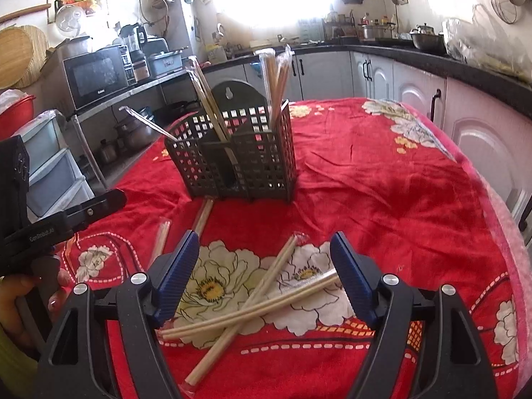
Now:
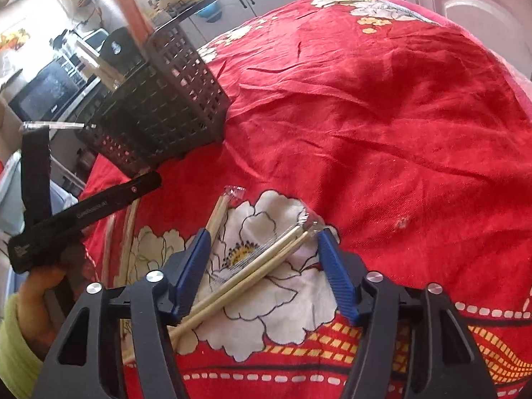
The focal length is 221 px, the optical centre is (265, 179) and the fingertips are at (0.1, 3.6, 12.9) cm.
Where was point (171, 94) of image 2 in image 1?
[274, 157]
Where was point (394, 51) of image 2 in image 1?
[413, 175]
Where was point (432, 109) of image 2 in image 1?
[425, 215]
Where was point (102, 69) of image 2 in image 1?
[209, 102]
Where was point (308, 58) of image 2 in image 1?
[358, 162]
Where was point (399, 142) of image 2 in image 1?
[402, 230]
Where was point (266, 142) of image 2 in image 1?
[326, 211]
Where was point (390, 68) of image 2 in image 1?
[408, 187]
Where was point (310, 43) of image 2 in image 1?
[359, 149]
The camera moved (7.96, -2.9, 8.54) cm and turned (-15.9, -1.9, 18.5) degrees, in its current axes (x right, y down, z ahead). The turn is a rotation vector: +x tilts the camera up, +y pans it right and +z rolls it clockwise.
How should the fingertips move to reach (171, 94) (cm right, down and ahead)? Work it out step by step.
In image 1: (274, 157)
Lens distortion: too large to triangulate
Depth ~ 16.3 cm
Right of the camera ~ -7.9 cm
Down from the camera ~ -7.1 cm
From the fingertips = (right, down, depth) - fingertips = (-7.9, -7.1, 16.3) - (0.1, 3.6, 12.9) = (-8.0, -10.7, 3.4) cm
Between the fingers? no
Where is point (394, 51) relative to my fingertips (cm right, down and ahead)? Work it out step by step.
In image 1: (413, 175)
Lens distortion: too large to triangulate
Depth ~ 14.3 cm
Right of the camera ~ 11.3 cm
Down from the camera ~ -11.2 cm
From the fingertips = (right, down, depth) - fingertips = (11.3, -11.2, 14.3) - (0.1, 3.6, 12.9) = (11.2, -14.8, 1.4) cm
Between the fingers? no
